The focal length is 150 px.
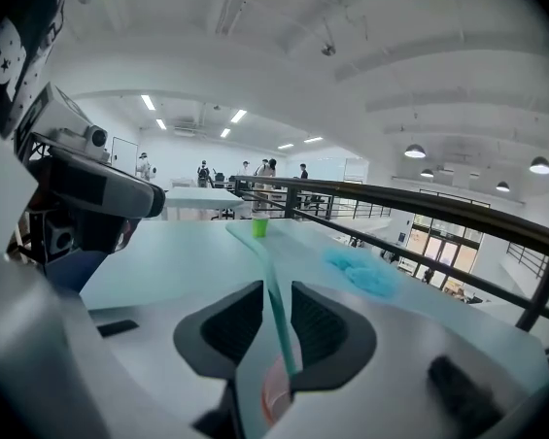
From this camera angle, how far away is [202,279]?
1.068ft

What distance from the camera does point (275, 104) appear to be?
2.31m

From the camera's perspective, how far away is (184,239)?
19.81 inches

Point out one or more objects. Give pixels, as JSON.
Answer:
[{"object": "straw", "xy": [277, 309]}]

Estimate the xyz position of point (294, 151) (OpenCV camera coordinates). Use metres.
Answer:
(0.845, -2.842, 5.704)

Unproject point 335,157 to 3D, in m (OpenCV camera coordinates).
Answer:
(2.366, -2.372, 5.151)

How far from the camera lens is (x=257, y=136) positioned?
18.439ft

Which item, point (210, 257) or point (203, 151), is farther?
point (203, 151)

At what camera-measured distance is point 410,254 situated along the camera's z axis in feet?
1.51

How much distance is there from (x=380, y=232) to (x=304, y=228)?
298.57 inches

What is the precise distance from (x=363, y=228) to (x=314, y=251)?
542.4 cm

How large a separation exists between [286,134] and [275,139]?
48.4 centimetres

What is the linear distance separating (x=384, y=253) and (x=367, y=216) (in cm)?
318.8

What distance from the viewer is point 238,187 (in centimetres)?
237.3

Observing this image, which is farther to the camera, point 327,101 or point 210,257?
point 327,101

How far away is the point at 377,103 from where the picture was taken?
298.9 centimetres

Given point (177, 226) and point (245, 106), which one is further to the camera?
point (245, 106)

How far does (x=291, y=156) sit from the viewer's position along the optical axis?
581.5 cm
